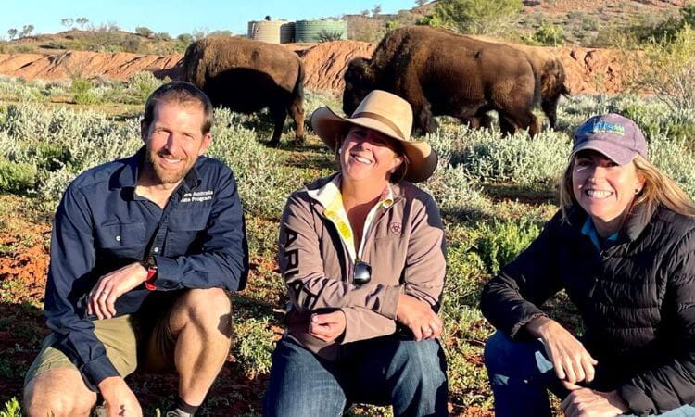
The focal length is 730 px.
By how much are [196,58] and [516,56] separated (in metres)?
5.61

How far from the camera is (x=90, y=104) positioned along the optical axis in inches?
665

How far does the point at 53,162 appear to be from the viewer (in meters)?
8.22

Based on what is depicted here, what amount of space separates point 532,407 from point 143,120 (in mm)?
1990

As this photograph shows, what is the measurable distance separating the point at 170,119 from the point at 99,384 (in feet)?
3.60

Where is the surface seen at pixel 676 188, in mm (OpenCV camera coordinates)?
(1211, -73, 2699)

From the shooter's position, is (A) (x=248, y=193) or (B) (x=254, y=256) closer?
(B) (x=254, y=256)

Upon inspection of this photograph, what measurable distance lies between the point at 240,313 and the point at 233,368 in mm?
627

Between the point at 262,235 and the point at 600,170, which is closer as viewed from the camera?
the point at 600,170

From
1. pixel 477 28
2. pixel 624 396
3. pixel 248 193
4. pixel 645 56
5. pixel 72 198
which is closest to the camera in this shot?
pixel 624 396

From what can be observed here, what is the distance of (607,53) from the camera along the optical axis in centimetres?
3494

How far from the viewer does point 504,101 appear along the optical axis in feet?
38.5

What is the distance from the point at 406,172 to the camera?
3.30 metres

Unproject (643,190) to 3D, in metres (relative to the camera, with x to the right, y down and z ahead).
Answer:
(1.10, -0.07, 2.72)

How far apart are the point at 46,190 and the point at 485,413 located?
499cm

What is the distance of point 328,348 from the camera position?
298 centimetres

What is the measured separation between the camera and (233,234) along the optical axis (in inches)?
129

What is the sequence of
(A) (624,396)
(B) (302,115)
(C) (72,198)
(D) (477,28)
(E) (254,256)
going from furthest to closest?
(D) (477,28)
(B) (302,115)
(E) (254,256)
(C) (72,198)
(A) (624,396)

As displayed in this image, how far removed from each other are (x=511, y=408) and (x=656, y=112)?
13.2 metres

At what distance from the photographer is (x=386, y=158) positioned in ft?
10.3

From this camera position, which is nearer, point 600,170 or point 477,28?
point 600,170

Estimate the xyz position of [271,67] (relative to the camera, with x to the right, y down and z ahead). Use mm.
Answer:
(-1321, -2472, 12844)

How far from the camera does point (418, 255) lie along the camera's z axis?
3051 millimetres
